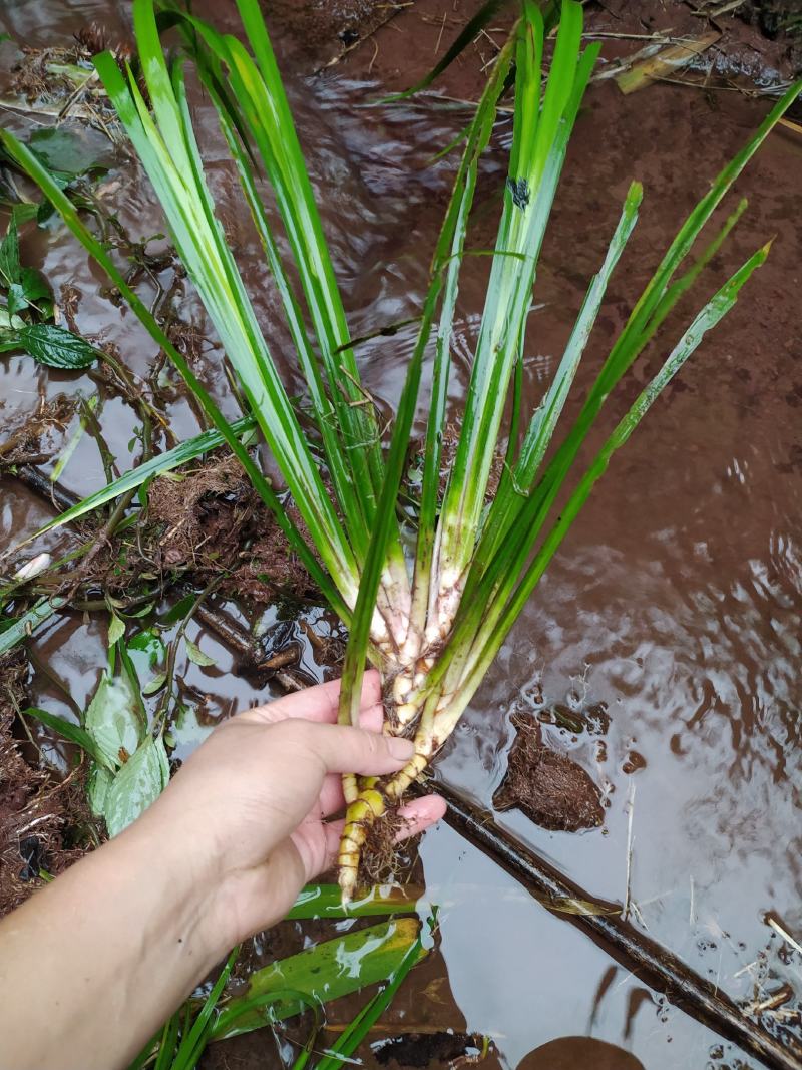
**How far from the camera would you say the long narrow leaf at [596, 467] is in millimeters? Roughly is fine.**
528mm

**Distance from the long narrow leaf at [596, 467] to the broad green leaf at [319, 976] in millimeters? Roughly is fine.**
358mm

**Tell me the distance from the camera to the broad green leaf at [319, 976]. Report lengths in millimeters. Roughly is fine.**
615mm

**Would you mind estimating how wide the broad green leaf at [319, 976] is in millimeters? Roughly is fine.**
35mm

**What's the end-to-end length of the long narrow leaf at [596, 467] in millimeters? Roughly is fine.**
307mm

